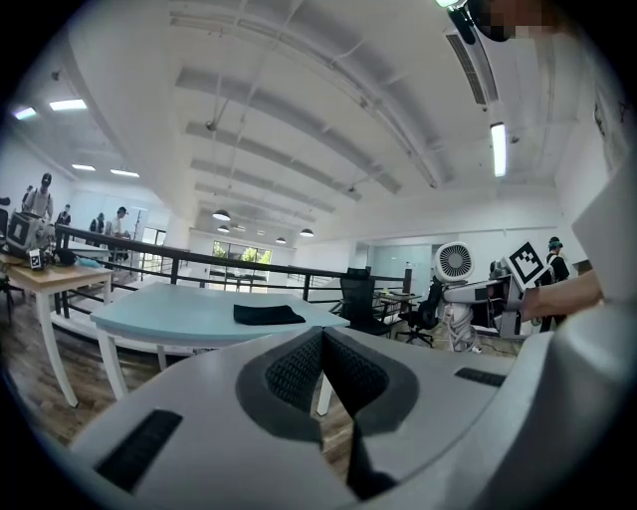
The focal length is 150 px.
Operator: Given 6.9 ft, is the spot at pixel (363,328) nearer the camera than that?
Robot: yes
Operator: Which is the more distant of the dryer at pixel (453,262) and the bag at pixel (262,315)?
Robot: the bag
Operator: Estimate how far from the lens the spot at pixel (394,163) is.
Robot: about 10.8 ft
Operator: camera distance: the spot at pixel (418,250) less than the spot at pixel (249,154)?
Robot: no
